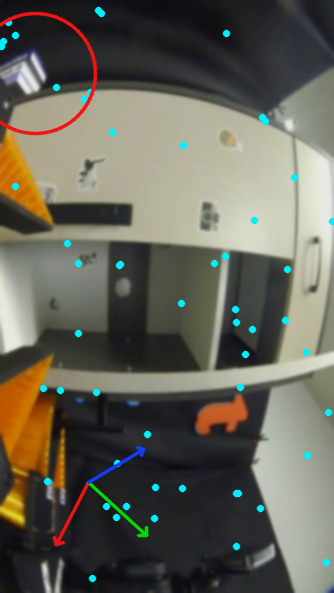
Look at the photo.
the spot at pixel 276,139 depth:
347 millimeters
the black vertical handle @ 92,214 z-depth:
293 millimeters
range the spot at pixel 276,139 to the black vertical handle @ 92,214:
397 millimeters
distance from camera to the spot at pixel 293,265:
414 millimeters
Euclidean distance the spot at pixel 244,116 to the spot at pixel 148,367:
528 millimeters
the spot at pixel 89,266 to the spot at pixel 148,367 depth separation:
166 millimeters
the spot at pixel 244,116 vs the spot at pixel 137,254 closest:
the spot at pixel 244,116
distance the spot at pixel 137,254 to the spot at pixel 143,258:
20 millimeters
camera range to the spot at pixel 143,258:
671 millimeters
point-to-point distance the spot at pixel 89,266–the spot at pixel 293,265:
576 millimeters
